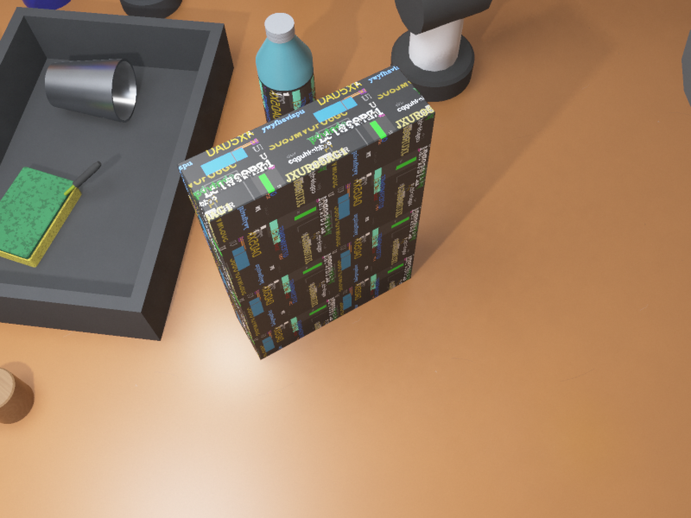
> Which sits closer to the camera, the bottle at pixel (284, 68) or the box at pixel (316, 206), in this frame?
The box
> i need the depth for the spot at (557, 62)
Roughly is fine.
Around 896mm
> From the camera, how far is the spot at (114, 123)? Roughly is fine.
Around 858mm
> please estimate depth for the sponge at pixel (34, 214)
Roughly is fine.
Around 767mm
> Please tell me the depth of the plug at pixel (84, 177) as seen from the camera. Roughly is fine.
Around 765mm
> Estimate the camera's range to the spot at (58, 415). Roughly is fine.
Around 690mm
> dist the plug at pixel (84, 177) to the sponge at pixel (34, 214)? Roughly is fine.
Around 69mm
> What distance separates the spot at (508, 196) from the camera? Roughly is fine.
Around 802mm
